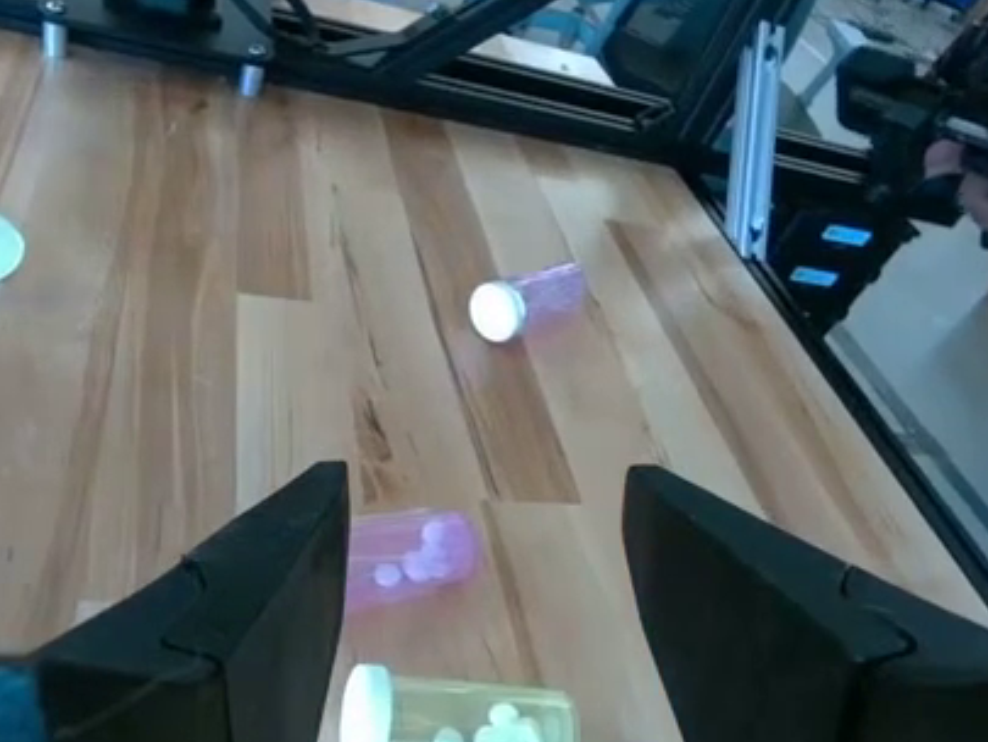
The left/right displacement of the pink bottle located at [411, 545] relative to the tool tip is 1.6 centimetres to the left.
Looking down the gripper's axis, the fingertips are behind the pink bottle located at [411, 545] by 11.0 centimetres.
